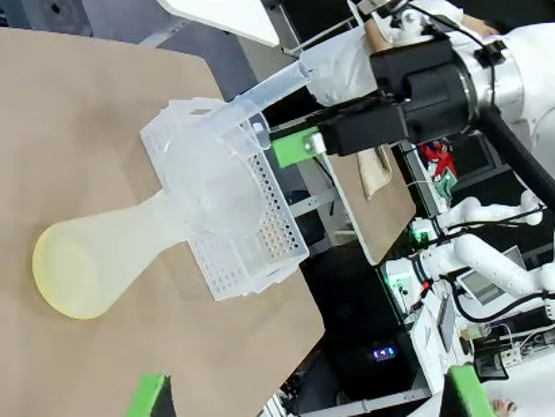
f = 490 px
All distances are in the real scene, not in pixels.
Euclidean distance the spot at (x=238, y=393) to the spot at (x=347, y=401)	230 cm
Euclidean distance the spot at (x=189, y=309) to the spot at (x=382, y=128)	37 cm
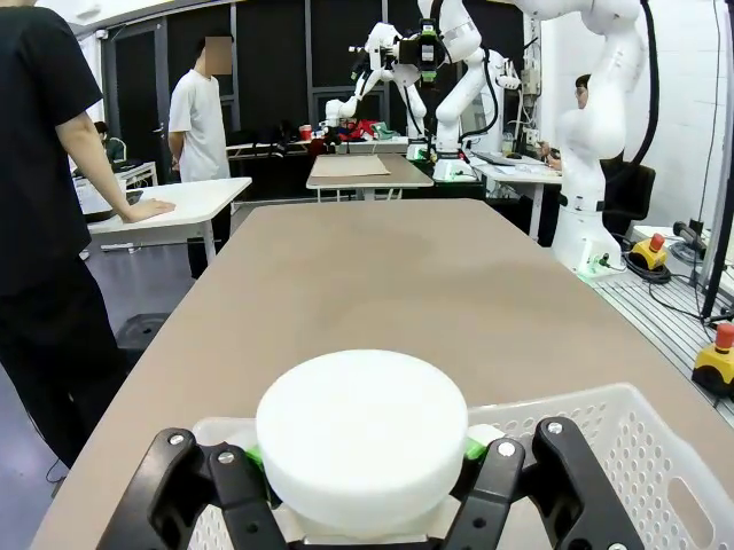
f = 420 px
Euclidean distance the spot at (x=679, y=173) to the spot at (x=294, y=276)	303 cm
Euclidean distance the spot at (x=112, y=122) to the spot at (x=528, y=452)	570 cm
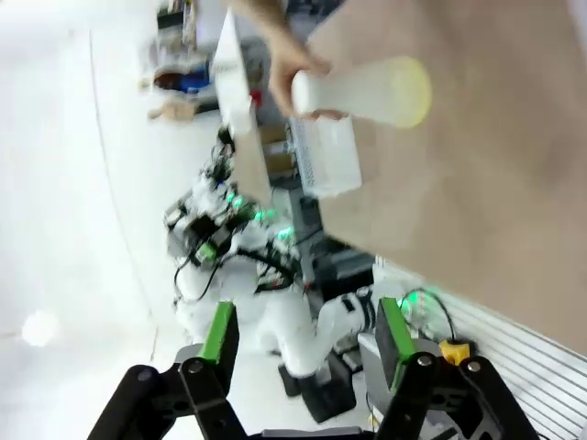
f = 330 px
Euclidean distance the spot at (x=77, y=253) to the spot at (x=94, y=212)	64 cm
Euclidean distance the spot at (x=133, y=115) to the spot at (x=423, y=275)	438 cm
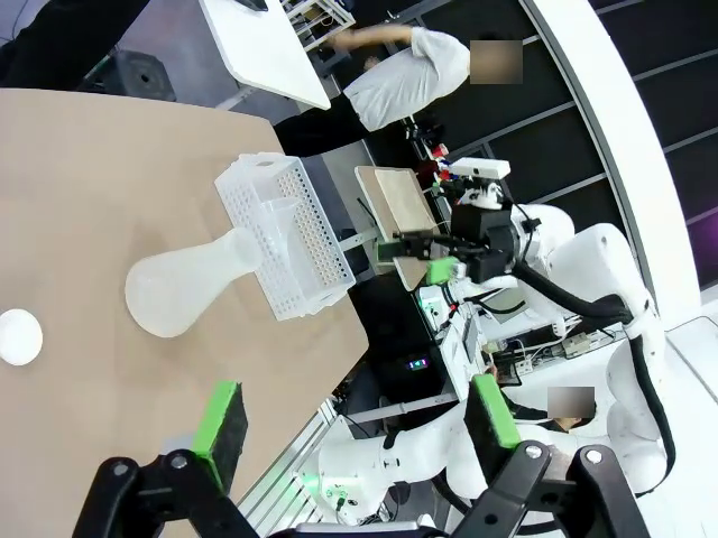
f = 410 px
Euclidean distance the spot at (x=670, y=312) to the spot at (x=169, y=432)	530 cm
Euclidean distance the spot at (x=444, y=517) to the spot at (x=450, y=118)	418 cm
